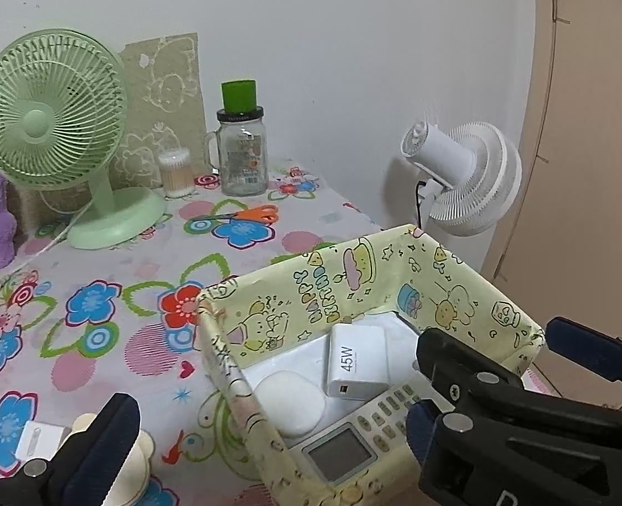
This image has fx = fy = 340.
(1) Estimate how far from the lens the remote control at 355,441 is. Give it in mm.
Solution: 200 mm.
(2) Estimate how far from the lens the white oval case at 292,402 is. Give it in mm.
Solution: 225 mm.
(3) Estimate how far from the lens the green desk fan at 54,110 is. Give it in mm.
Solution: 272 mm.
